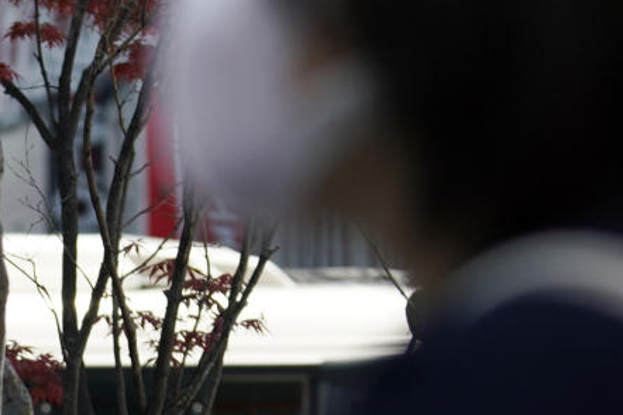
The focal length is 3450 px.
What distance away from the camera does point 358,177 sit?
1832 mm

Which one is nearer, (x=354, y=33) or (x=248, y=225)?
(x=354, y=33)

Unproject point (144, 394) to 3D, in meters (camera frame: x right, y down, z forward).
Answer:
(-0.81, 0.90, 16.63)

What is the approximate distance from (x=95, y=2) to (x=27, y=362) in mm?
1800

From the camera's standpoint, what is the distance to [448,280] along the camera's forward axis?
70.4 inches

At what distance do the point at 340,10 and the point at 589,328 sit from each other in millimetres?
286

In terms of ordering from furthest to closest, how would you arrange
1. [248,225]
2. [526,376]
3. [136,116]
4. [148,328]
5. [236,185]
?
[148,328], [136,116], [248,225], [236,185], [526,376]

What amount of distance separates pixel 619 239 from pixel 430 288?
16 centimetres

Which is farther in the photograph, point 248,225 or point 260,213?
point 248,225

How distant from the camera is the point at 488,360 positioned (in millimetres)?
1601

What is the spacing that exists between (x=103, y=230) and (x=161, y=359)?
2.74 ft

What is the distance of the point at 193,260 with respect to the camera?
22.2 metres

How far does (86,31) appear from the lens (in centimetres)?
1991

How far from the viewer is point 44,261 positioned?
83.8ft

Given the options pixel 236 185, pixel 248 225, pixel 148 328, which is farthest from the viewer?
pixel 148 328

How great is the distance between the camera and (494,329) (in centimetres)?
162

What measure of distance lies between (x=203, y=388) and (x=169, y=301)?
6.23 metres

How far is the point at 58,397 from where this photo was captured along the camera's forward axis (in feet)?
52.0

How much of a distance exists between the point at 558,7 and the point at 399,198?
0.15 metres

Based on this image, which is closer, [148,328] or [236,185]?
[236,185]

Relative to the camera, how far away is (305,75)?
183cm

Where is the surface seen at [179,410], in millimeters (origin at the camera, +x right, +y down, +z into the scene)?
(-638, 979, 16661)

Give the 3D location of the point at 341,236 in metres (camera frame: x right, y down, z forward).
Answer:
(0.02, 0.02, 2.10)
